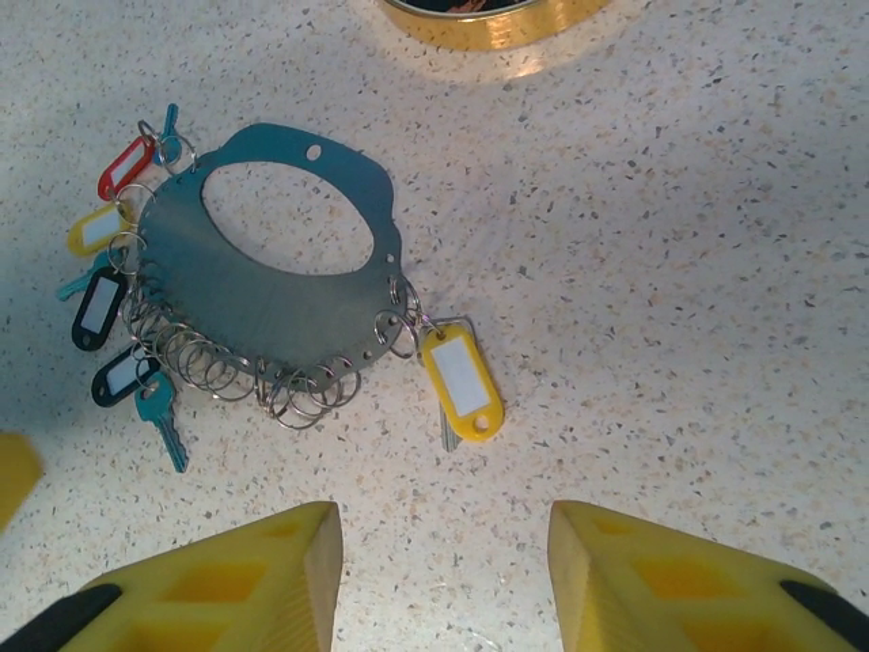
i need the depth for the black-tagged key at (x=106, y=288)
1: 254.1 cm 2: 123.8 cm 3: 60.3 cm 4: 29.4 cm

4

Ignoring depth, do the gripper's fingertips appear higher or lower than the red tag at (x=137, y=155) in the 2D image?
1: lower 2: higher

1

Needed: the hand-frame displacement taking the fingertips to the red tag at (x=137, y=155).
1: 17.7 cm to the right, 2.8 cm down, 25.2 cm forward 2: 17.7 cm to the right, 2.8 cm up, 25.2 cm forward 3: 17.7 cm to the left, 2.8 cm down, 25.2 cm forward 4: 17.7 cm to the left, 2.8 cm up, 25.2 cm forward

4

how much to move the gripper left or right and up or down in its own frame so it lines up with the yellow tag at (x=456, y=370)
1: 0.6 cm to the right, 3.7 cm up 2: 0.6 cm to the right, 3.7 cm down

2

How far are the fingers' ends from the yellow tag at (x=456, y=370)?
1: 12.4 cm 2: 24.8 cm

1

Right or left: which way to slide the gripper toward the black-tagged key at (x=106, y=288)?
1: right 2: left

2

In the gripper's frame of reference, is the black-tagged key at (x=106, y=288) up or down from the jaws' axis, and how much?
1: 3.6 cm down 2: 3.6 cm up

1

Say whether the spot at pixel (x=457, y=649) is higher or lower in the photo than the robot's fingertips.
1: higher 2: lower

2

